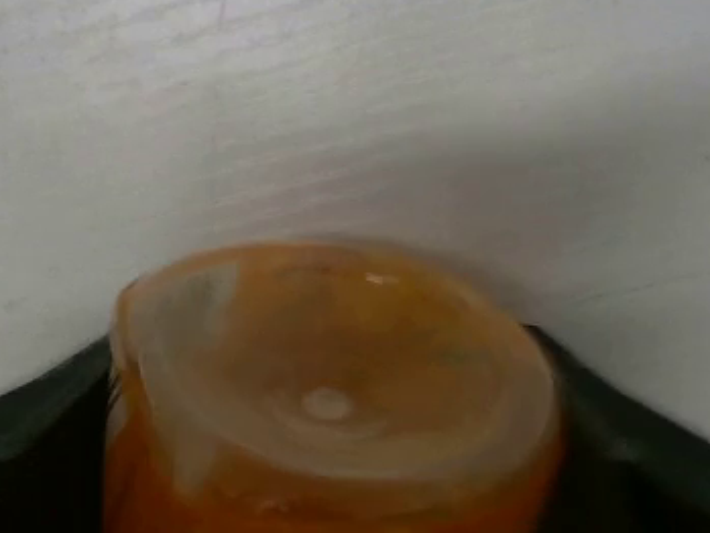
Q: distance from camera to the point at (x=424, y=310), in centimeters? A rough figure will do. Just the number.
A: 14
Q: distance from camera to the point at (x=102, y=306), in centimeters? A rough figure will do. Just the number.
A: 15
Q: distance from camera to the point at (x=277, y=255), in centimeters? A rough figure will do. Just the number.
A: 14
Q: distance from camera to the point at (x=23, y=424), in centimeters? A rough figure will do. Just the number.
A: 10
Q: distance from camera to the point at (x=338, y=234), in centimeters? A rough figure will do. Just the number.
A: 15
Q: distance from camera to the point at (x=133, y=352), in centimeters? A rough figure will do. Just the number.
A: 13
